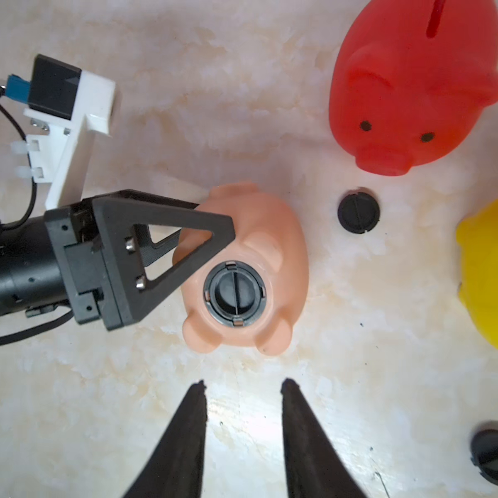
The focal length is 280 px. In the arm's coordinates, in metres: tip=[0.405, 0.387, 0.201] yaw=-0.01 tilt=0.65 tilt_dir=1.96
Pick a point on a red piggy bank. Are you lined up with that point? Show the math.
Red piggy bank: at (416, 78)
Going straight down, the gripper lands at: (283, 342)
Error right in the image ≈ 0.083 m
Error up in the image ≈ 0.146 m
Image right, in the arm's axes = (cos(yaw), sin(yaw)) = (cos(-0.01), sin(-0.01)) = (1.000, -0.010)
Image up, in the arm's axes = (-sin(yaw), cos(yaw)) = (0.010, 1.000)
Move = error right × image right + error up × image up = 0.083 × (1.000, -0.010) + 0.146 × (0.010, 1.000) = (0.084, 0.145) m
Goal = tip + move = (0.405, 0.387) + (0.084, 0.145) = (0.489, 0.532) m
Distance to move = √(0.084² + 0.145²) = 0.168 m
Lined up (within 0.02 m)? 0.168 ≥ 0.02, so no
